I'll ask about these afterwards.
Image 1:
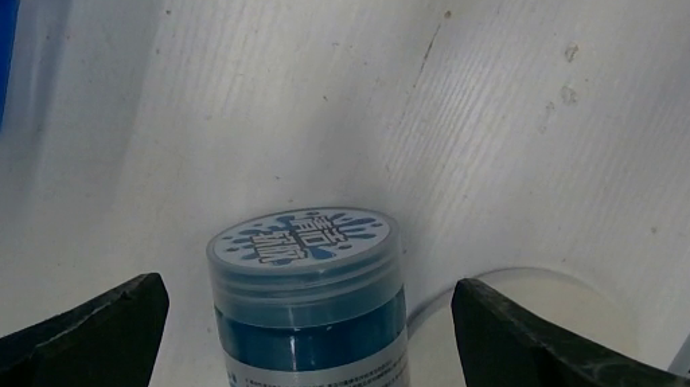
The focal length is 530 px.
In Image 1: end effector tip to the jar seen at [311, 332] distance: 13 mm
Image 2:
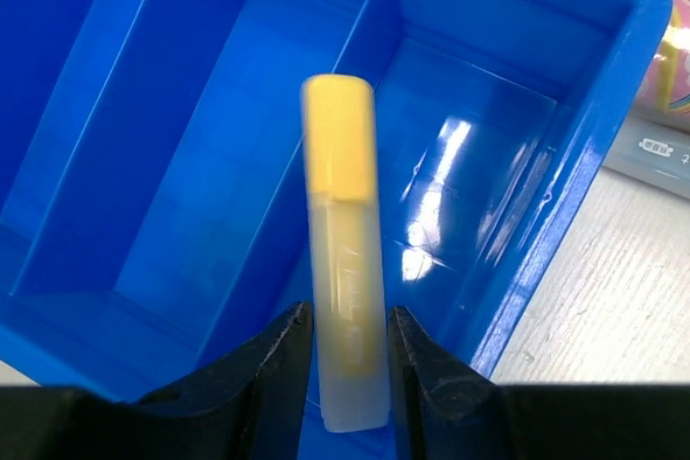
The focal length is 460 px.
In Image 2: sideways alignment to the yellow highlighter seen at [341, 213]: left 2 mm
